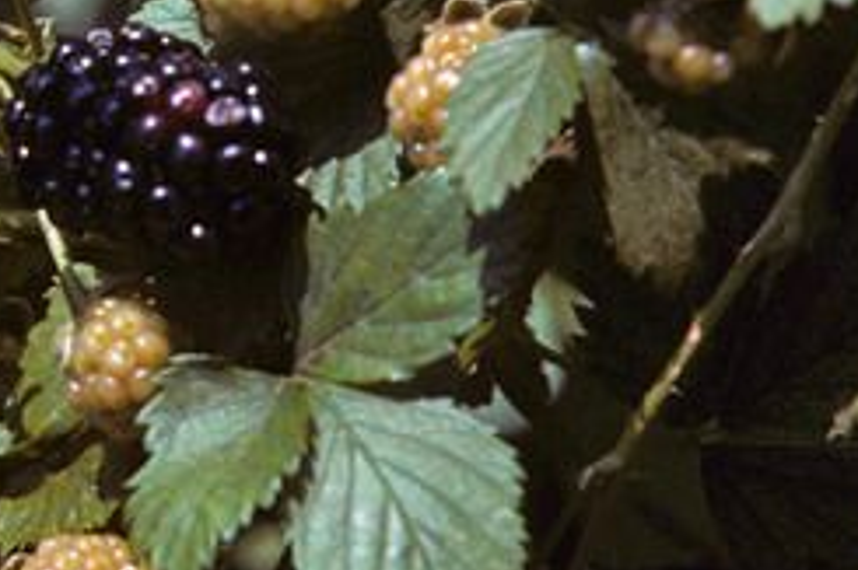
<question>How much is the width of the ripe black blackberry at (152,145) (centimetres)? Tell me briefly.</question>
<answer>Approximately 1.6 centimeters.</answer>
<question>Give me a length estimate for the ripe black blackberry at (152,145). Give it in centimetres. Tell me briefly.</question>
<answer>2.4 centimeters.</answer>
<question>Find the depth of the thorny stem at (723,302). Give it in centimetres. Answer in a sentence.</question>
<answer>That's 32.5 centimeters.</answer>
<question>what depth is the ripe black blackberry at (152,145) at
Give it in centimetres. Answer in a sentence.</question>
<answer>Its depth is about 31.6 centimeters.</answer>
